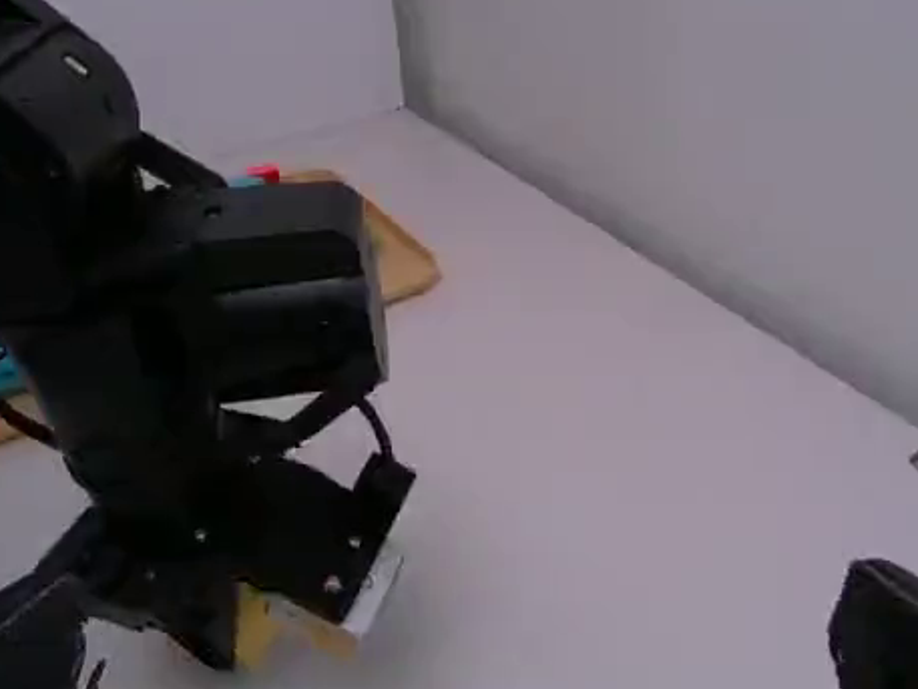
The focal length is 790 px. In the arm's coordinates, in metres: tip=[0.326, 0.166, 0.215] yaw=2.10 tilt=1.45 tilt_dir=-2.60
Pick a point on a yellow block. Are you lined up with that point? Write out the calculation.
Yellow block: pixel (254, 627)
Spot straight below the gripper: below the image
Error right in the image ≈ -0.113 m
Error up in the image ≈ 0.169 m
Image right, in the arm's axes = (cos(yaw), sin(yaw)) = (cos(2.10), sin(2.10)) = (-0.505, 0.863)
Image up, in the arm's axes = (-sin(yaw), cos(yaw)) = (-0.863, -0.505)
Move = error right × image right + error up × image up = -0.113 × (-0.505, 0.863) + 0.169 × (-0.863, -0.505) = (-0.089, -0.183) m
Goal = tip + move = (0.326, 0.166) + (-0.089, -0.183) = (0.237, -0.017) m
Length of the move = √((-0.089)² + (-0.183)²) = 0.203 m
Lined up (within 0.02 m)? 0.203 ≥ 0.02, so no
